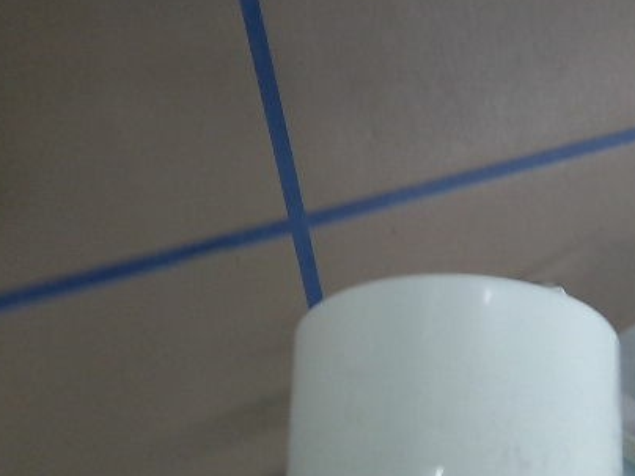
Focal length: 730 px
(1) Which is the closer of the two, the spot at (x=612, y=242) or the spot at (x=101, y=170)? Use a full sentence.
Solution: Of the spot at (x=612, y=242) and the spot at (x=101, y=170), the camera is closer to the spot at (x=101, y=170).
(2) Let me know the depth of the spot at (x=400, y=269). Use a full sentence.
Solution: Looking through the camera, the spot at (x=400, y=269) is about 0.443 meters away.
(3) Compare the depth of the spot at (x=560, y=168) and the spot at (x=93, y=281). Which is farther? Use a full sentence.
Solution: Between the spot at (x=560, y=168) and the spot at (x=93, y=281), the more distant from the lens is the spot at (x=560, y=168).
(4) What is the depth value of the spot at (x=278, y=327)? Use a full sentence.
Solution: In this image, the depth of the spot at (x=278, y=327) is roughly 0.428 meters.
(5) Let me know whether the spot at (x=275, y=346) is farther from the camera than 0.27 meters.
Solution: yes
